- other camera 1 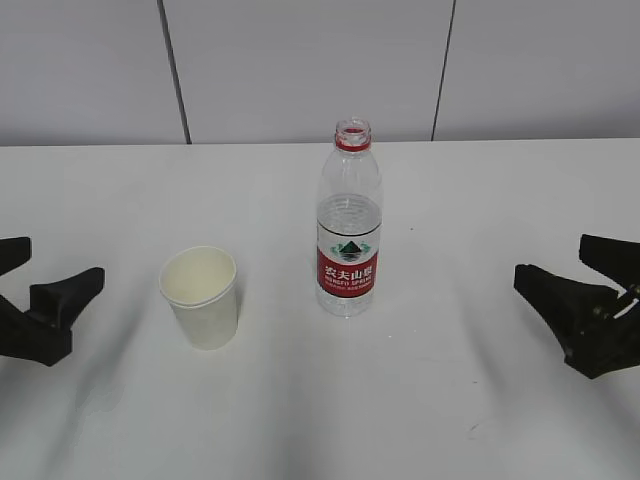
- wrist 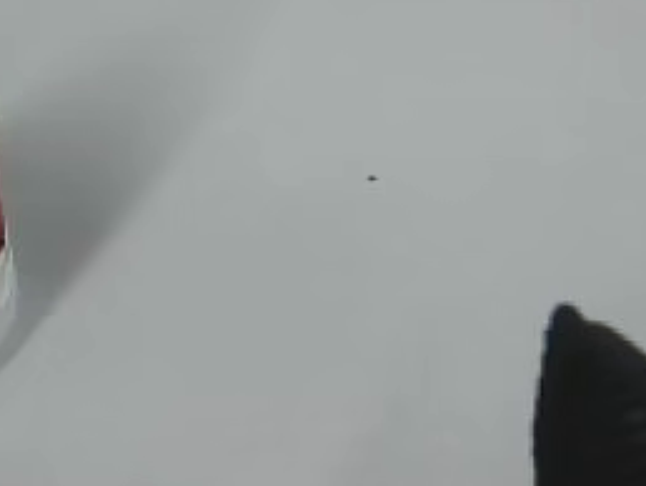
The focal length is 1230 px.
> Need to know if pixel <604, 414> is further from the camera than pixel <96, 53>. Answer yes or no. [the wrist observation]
no
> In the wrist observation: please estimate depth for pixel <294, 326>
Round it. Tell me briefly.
Estimated at 13 inches.
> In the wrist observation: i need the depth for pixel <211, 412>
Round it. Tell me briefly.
12 inches.
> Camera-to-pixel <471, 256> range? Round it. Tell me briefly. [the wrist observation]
About 14 inches from the camera.
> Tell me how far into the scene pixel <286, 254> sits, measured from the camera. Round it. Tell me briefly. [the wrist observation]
Pixel <286, 254> sits about 14 inches away.
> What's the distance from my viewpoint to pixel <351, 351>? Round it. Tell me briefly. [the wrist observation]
Somewhere near 13 inches.
